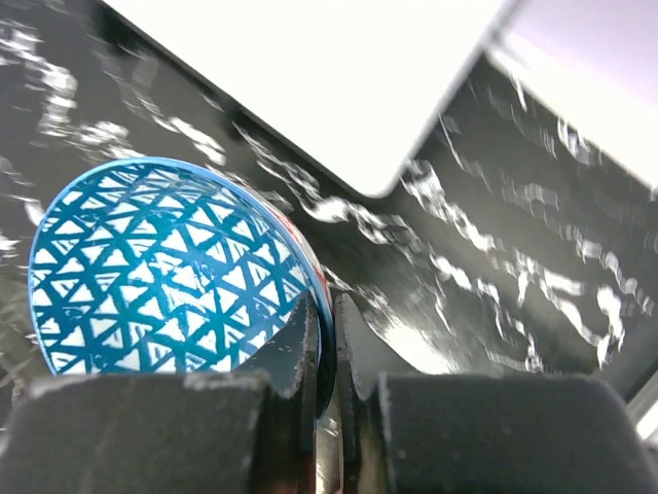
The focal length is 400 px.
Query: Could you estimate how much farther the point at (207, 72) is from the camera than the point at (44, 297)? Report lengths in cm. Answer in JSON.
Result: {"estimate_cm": 14.4}
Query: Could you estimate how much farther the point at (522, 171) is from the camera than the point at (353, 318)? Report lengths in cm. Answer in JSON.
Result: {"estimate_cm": 20.1}
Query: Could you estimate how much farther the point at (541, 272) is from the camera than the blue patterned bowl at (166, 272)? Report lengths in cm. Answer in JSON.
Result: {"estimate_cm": 11.8}
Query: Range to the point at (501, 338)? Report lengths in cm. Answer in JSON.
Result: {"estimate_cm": 30.6}
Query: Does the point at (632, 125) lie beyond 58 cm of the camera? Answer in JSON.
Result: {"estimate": false}
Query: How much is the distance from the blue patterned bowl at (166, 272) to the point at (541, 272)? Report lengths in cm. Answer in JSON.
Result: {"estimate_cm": 26.7}
